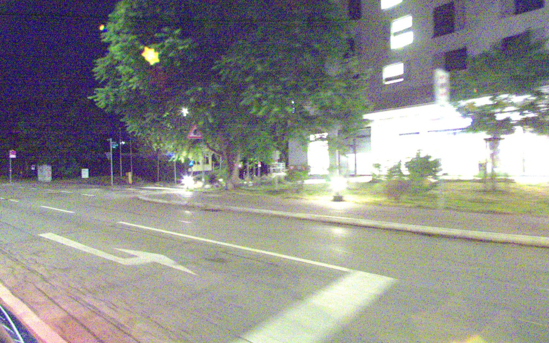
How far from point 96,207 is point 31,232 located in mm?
4807

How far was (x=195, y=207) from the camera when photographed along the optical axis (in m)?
11.2

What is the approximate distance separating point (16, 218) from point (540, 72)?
17263 millimetres

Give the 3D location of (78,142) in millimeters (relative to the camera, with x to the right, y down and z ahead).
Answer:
(-19343, -2774, 29982)

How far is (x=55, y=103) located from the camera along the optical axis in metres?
29.9

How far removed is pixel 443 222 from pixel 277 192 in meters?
7.97

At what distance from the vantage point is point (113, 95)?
12381 mm

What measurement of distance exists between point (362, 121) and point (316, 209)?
6.35 metres

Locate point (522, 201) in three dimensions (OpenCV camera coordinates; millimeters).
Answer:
(7542, 881, 9965)

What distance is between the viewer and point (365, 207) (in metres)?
9.30

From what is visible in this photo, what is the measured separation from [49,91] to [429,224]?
3860cm

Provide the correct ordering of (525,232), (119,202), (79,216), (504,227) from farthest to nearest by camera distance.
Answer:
(119,202), (79,216), (504,227), (525,232)

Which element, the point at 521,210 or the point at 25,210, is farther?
the point at 25,210

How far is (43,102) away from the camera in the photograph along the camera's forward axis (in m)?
31.5

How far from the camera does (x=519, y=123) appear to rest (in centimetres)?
1117

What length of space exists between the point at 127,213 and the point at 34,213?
11.4ft

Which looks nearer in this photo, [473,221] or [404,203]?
[473,221]

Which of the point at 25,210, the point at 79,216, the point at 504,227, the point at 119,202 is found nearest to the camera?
the point at 504,227

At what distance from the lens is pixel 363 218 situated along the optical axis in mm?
7853

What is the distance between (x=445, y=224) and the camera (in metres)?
7.05

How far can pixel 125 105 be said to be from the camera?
12933 mm

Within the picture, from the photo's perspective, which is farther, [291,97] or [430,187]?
[430,187]

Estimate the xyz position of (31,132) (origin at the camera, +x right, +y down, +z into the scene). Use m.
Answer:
(-22.21, -3.47, 27.60)
